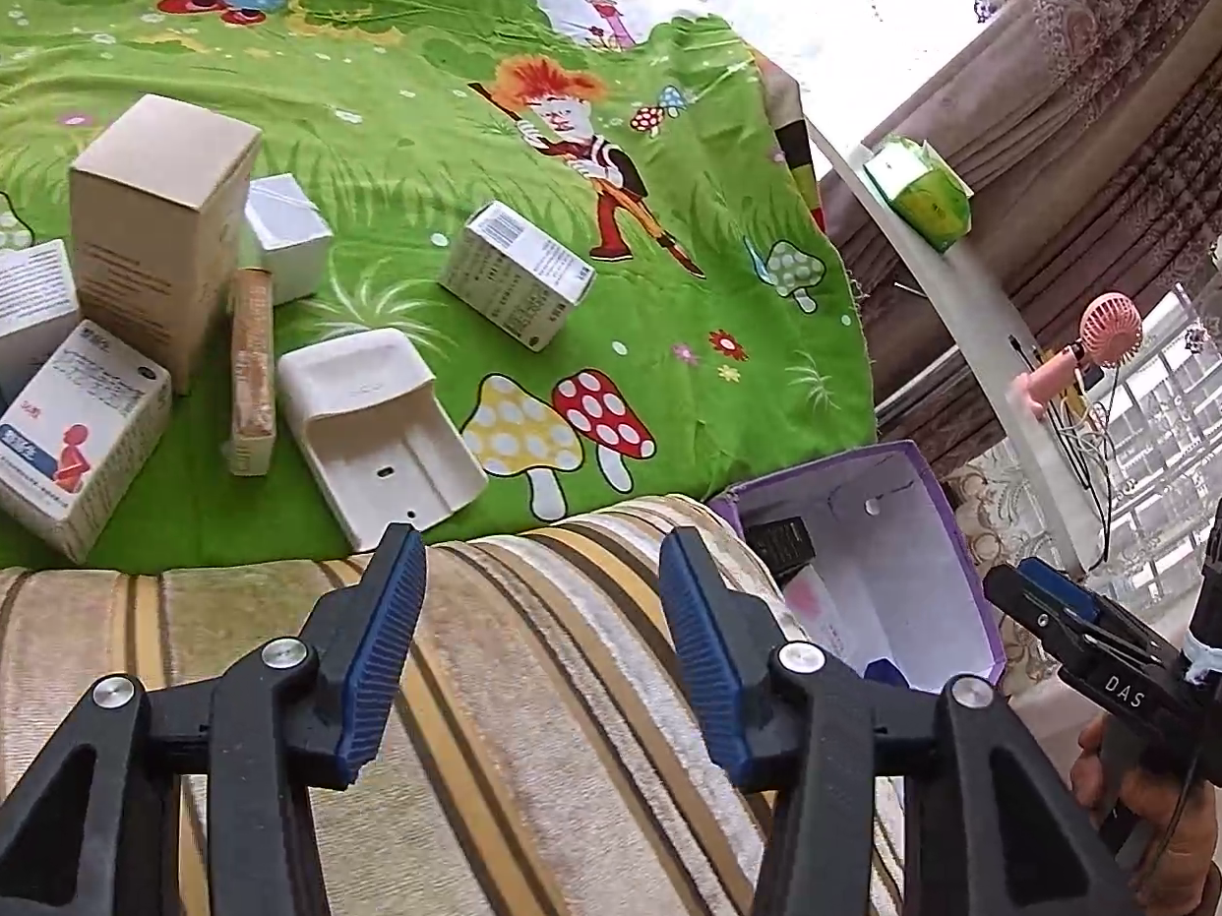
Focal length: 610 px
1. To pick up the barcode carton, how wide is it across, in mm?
67 mm
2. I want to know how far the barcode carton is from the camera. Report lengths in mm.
301 mm
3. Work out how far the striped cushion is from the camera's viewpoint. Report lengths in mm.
92 mm
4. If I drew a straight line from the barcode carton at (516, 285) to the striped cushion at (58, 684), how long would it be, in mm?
258 mm
